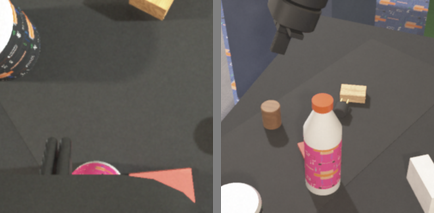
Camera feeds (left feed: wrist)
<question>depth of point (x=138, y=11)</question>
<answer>40.1 centimeters.</answer>
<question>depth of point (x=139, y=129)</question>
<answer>39.8 centimeters.</answer>
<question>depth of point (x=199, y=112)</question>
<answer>39.6 centimeters.</answer>
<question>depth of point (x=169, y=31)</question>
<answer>39.9 centimeters.</answer>
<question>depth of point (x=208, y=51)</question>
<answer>39.7 centimeters.</answer>
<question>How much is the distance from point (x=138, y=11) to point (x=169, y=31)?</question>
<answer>3.7 centimeters.</answer>
